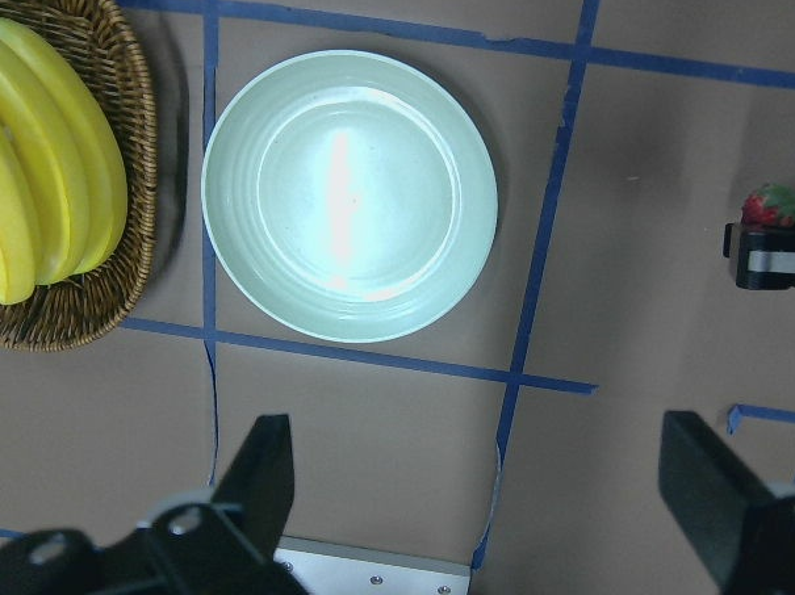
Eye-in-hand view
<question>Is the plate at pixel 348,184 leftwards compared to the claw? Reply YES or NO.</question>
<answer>YES</answer>
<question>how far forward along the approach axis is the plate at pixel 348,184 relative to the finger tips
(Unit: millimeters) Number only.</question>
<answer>272</answer>
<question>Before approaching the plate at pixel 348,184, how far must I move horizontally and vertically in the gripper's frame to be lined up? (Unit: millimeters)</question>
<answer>73 to the left and 47 up</answer>
